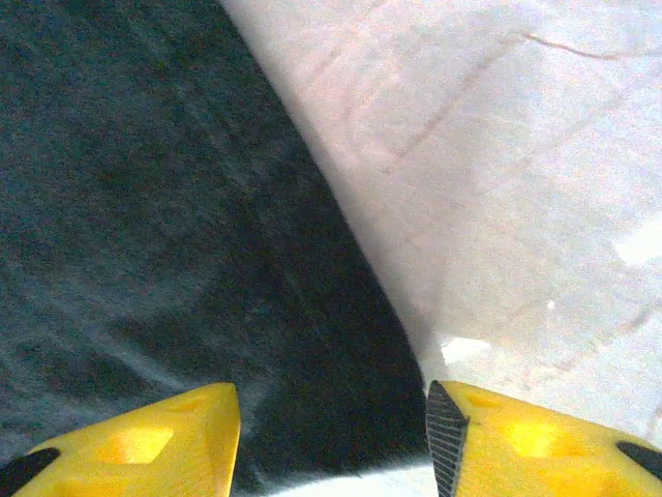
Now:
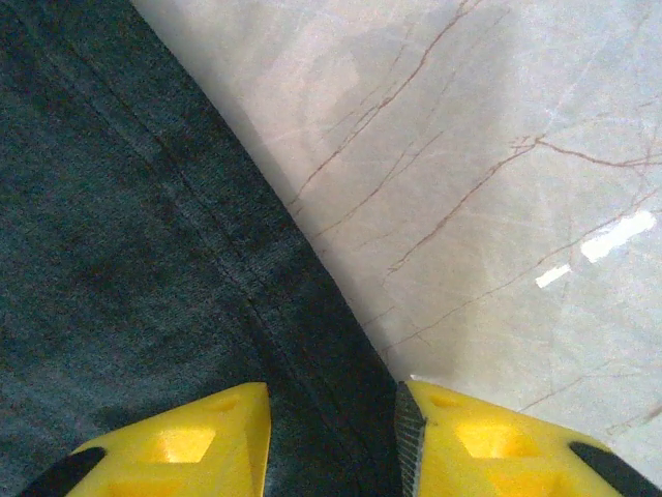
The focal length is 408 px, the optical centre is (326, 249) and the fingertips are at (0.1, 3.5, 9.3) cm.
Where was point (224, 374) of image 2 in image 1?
[225, 282]
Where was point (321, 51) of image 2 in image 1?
out of view
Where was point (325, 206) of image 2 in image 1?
[323, 106]
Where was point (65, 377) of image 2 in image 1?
[84, 283]
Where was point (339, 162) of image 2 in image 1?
[338, 64]
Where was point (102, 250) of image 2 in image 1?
[119, 153]
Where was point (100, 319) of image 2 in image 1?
[116, 223]
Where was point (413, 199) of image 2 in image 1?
[407, 99]
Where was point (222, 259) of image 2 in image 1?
[227, 159]
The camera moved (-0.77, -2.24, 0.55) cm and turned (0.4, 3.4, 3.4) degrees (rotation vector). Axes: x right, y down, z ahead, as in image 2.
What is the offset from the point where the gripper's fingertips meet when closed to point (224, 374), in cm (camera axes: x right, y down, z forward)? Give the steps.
Match in image 1: (225, 282)
Lens distortion: small
Corrected for the turn = (225, 282) rotated by (-0.4, -3.4, -3.4) degrees = (201, 292)
Shift in y = 292 - 374 = -82 px
Pixels from centre = 292 - 249 = 43 px
Depth = (focal length * move down - pixels from centre * move ahead) / shift = (408 * (-2.24) - 43 * 0.55) / (-82) = (-913.92 - 23.65) / (-82) = -937.57 / (-82) = 11.4 cm
Right of the camera = (x - centre x) * depth / focal length = (224 - 326) * 11.4 / 408 = -2.9 cm
Down from the camera = (y - centre y) * depth / focal length = (374 - 249) * 11.4 / 408 = 3.5 cm
From the fingertips = (right, down, depth) - fingertips = (-2.9, 3.5, 11.4) - (0.1, 3.5, 9.3) = (-3.0, 0.0, 2.1) cm
Between the fingers? no
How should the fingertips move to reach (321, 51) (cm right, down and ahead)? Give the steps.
Match in image 1: out of view, so can't triangulate
Depth by eye ~ 7.7 cm
Right of the camera = (x - centre x) * depth / focal length = (321 - 326) * 7.7 / 408 = -0.1 cm
Down from the camera = (y - centre y) * depth / focal length = (51 - 249) * 7.7 / 408 = -3.7 cm
From the fingertips = (right, down, depth) - fingertips = (-0.1, -3.7, 7.7) - (0.1, 3.5, 9.3) = (-0.2, -7.2, -1.6) cm
Between the fingers? no
